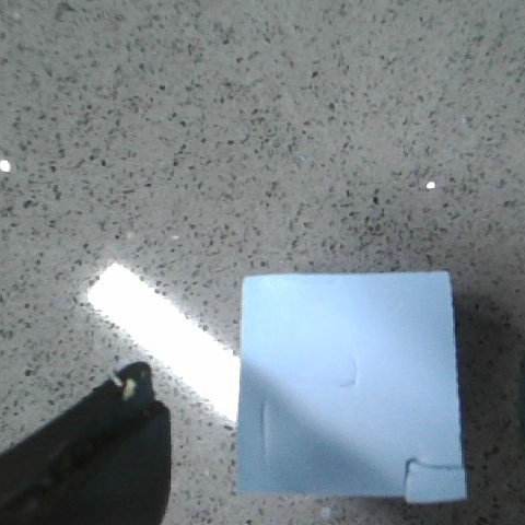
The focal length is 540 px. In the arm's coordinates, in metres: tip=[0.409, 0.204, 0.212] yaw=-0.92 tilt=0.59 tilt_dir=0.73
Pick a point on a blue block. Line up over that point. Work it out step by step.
Blue block: at (349, 405)
Spot straight below the gripper: (347, 392)
Error right in the picture ≈ 0.000 m
Error up in the picture ≈ -0.004 m
Picture right, in the arm's axes = (cos(yaw), sin(yaw)) = (cos(-0.92), sin(-0.92)) = (0.606, -0.796)
Picture up, in the arm's axes = (-sin(yaw), cos(yaw)) = (0.796, 0.606)
Move = error right * picture right + error up * picture up = 0.000 * (0.606, -0.796) + (-0.004) * (0.796, 0.606) = (-0.003, -0.002) m
Goal = tip + move = (0.409, 0.204) + (-0.003, -0.002) = (0.406, 0.202) m
Length of the move = sqrt((-0.003)^2 + (-0.002)^2) = 0.004 m
Lined up already (within 0.02 m)? 0.004 < 0.02, so yes
